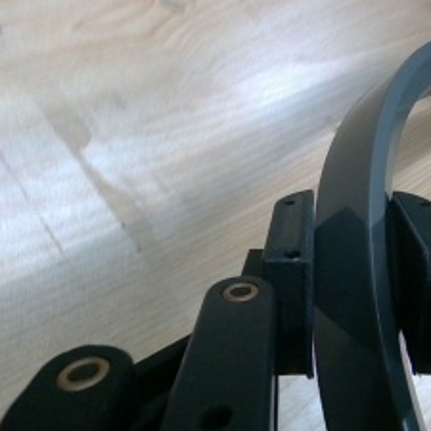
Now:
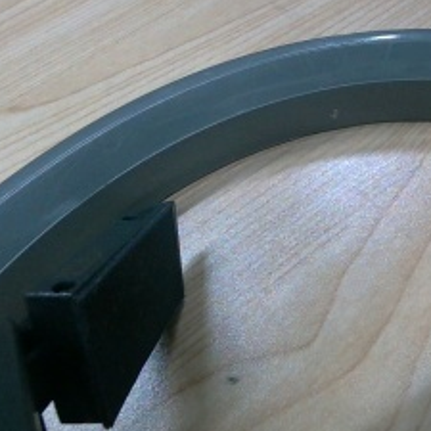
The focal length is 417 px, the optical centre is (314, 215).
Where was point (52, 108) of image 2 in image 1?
[322, 65]
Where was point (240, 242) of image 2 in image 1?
[429, 177]
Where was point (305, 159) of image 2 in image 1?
out of view
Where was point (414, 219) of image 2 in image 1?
out of view
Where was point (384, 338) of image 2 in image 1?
out of view
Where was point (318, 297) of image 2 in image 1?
out of view
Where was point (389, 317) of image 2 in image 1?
out of view
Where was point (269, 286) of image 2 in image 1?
out of view
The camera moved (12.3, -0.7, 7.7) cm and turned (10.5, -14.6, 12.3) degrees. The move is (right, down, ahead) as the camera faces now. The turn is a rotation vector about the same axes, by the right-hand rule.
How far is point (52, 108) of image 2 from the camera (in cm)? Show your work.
In image 1: (322, 65)
Lens distortion: small
Corrected for the turn = (322, 65) rotated by (-10.5, 14.6, -12.3) degrees = (404, 134)
Parallax in x = 404 - 52 = 352 px
Pixels from centre = 404 - 314 = 90 px
Depth = (focal length * move right - pixels from centre * move ahead) / parallax = (417 * 12.3 - 90 * 7.7) / 352 = (5129.1 - 693) / 352 = 4436.1 / 352 = 12.6 cm
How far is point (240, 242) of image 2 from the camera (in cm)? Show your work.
In image 1: (429, 177)
Lens distortion: small
Corrected for the turn = (429, 177) rotated by (-10.5, 14.6, -12.3) degrees = (549, 215)
Parallax in x = 549 - 240 = 309 px
Pixels from centre = 549 - 314 = 235 px
Depth = (focal length * move right - pixels from centre * move ahead) / parallax = (417 * 12.3 - 235 * 7.7) / 309 = (5129.1 - 1809.5) / 309 = 3319.6 / 309 = 10.7 cm
